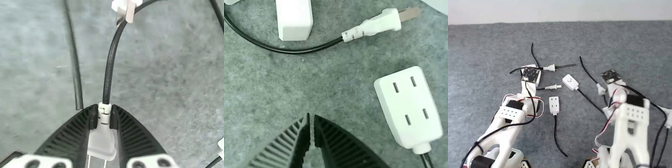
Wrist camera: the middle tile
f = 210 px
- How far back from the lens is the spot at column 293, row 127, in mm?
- 114 mm.
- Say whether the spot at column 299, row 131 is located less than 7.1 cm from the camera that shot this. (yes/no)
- No.
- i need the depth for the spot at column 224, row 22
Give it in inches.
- 6.3 in.
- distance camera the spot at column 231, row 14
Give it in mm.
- 163 mm.
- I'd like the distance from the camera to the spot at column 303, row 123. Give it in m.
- 0.120 m.
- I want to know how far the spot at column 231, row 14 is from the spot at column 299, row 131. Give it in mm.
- 115 mm.
